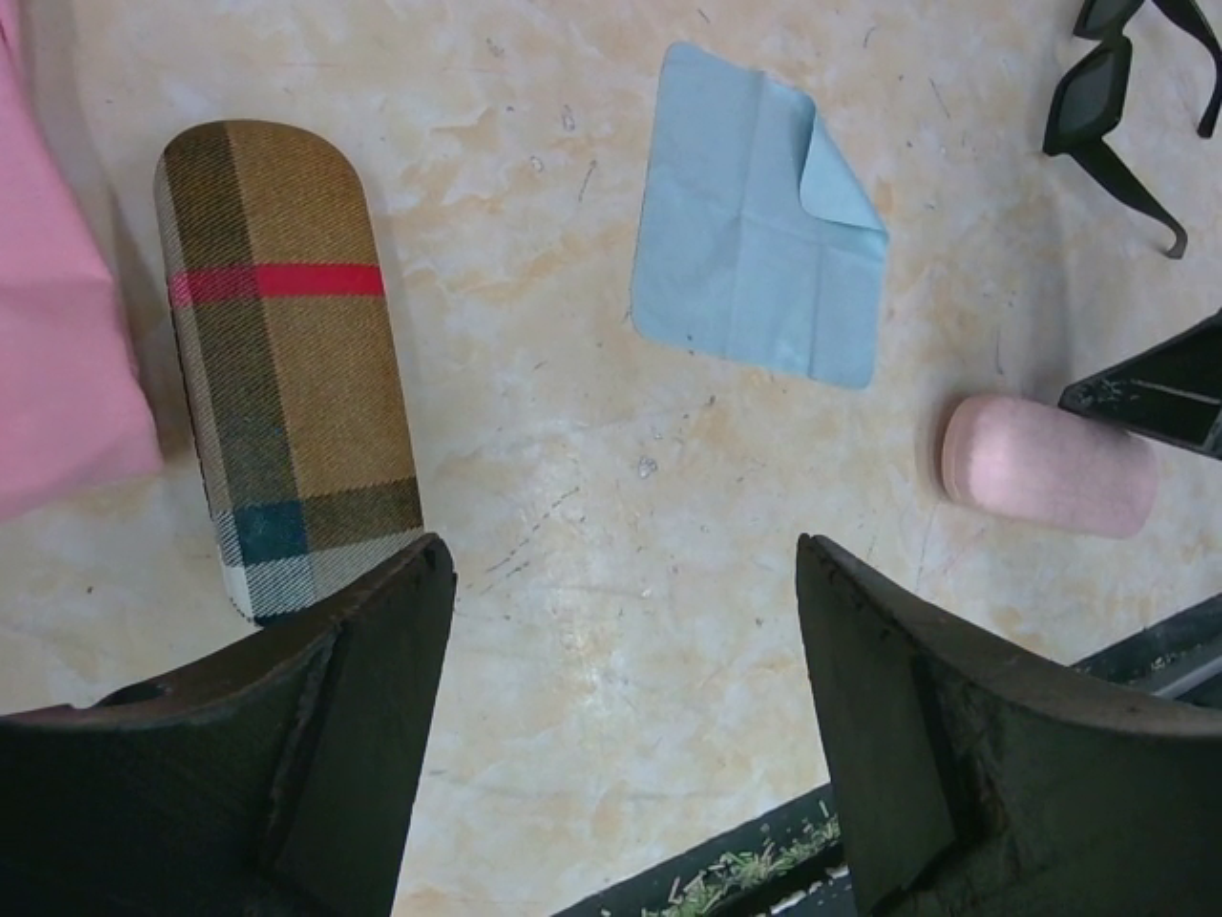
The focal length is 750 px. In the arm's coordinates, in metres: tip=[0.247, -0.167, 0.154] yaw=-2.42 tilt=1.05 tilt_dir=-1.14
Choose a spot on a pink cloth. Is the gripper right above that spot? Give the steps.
Pink cloth: pixel (73, 409)
Spot straight below the gripper: (461, 549)
Offset right in the image ~ -0.117 m
Offset up in the image ~ 0.039 m
Image right, in the arm's axes = (cos(yaw), sin(yaw)) = (cos(-2.42), sin(-2.42)) = (-0.751, -0.661)
Image up, in the arm's axes = (-sin(yaw), cos(yaw)) = (0.661, -0.751)
Move = offset right * image right + offset up * image up = -0.117 * (-0.751, -0.661) + 0.039 * (0.661, -0.751) = (0.114, 0.048) m
New position = tip + move = (0.247, -0.167) + (0.114, 0.048) = (0.361, -0.119) m
Distance to move = sqrt(0.114**2 + 0.048**2) = 0.124 m
Lined up (within 0.02 m)? 0.124 >= 0.02, so no
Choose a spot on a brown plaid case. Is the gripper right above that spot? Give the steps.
Brown plaid case: pixel (277, 300)
Spot straight below the gripper: (461, 549)
Offset right in the image ~ -0.067 m
Offset up in the image ~ 0.072 m
Image right, in the arm's axes = (cos(yaw), sin(yaw)) = (cos(-2.42), sin(-2.42)) = (-0.751, -0.661)
Image up, in the arm's axes = (-sin(yaw), cos(yaw)) = (0.661, -0.751)
Move = offset right * image right + offset up * image up = -0.067 * (-0.751, -0.661) + 0.072 * (0.661, -0.751) = (0.098, -0.010) m
New position = tip + move = (0.247, -0.167) + (0.098, -0.010) = (0.345, -0.177) m
Distance to move = sqrt(0.098**2 + (-0.010)**2) = 0.099 m
Lined up (within 0.02 m)? 0.099 >= 0.02, so no
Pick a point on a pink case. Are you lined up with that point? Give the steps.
Pink case: pixel (1020, 459)
Spot straight below the gripper: (461, 549)
Offset right in the image ~ 0.269 m
Offset up in the image ~ 0.043 m
Image right, in the arm's axes = (cos(yaw), sin(yaw)) = (cos(-2.42), sin(-2.42)) = (-0.751, -0.661)
Image up, in the arm's axes = (-sin(yaw), cos(yaw)) = (0.661, -0.751)
Move = offset right * image right + offset up * image up = 0.269 * (-0.751, -0.661) + 0.043 * (0.661, -0.751) = (-0.174, -0.210) m
New position = tip + move = (0.247, -0.167) + (-0.174, -0.210) = (0.073, -0.377) m
Distance to move = sqrt((-0.174)**2 + (-0.210)**2) = 0.273 m
Lined up (within 0.02 m)? 0.273 >= 0.02, so no
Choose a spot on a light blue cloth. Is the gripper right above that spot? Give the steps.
Light blue cloth: pixel (760, 243)
Spot straight below the gripper: (461, 549)
Offset right in the image ~ 0.134 m
Offset up in the image ~ 0.139 m
Image right, in the arm's axes = (cos(yaw), sin(yaw)) = (cos(-2.42), sin(-2.42)) = (-0.751, -0.661)
Image up, in the arm's axes = (-sin(yaw), cos(yaw)) = (0.661, -0.751)
Move = offset right * image right + offset up * image up = 0.134 * (-0.751, -0.661) + 0.139 * (0.661, -0.751) = (-0.009, -0.193) m
New position = tip + move = (0.247, -0.167) + (-0.009, -0.193) = (0.238, -0.360) m
Distance to move = sqrt((-0.009)**2 + (-0.193)**2) = 0.193 m
Lined up (within 0.02 m)? 0.193 >= 0.02, so no
